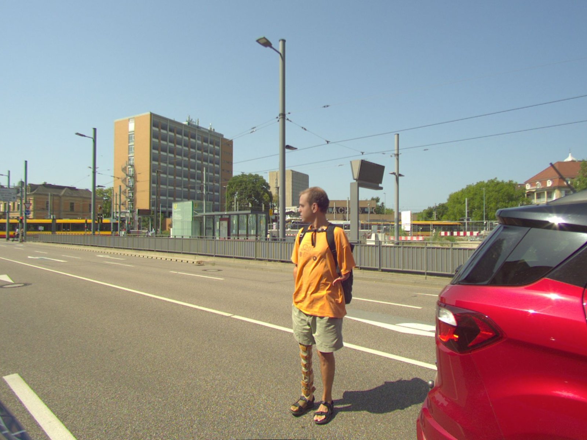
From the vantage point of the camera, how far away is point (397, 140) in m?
22.6

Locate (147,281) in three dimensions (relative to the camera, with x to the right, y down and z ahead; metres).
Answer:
(-4.08, 1.68, 10.09)

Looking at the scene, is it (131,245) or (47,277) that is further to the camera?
(131,245)

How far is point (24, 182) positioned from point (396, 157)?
41.1m

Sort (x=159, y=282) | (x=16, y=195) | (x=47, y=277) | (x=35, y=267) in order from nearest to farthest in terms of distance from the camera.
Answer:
(x=159, y=282), (x=47, y=277), (x=35, y=267), (x=16, y=195)

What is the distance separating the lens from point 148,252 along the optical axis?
2133cm

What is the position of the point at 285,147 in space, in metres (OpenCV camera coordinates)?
(-0.31, -2.87, 14.80)

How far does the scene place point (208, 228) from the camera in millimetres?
39727

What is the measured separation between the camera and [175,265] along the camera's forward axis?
16.6 meters

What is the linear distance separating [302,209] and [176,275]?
1016cm

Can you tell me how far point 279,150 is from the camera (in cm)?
1453

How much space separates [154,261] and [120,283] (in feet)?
31.5

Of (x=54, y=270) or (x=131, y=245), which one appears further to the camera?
(x=131, y=245)

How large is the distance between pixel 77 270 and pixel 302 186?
43.6 ft

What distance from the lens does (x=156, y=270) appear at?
1380 centimetres

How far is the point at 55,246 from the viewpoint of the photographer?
32217 mm

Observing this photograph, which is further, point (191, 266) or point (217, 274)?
point (191, 266)

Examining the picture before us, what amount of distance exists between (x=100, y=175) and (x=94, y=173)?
1.80 feet

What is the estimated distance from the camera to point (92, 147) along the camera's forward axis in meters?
27.7

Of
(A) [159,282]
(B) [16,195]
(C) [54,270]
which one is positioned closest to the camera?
(A) [159,282]

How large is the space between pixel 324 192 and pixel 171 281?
8.70 meters

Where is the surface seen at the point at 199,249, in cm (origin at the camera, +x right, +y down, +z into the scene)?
(-458, 139, 1775)

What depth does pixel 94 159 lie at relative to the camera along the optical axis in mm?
27666
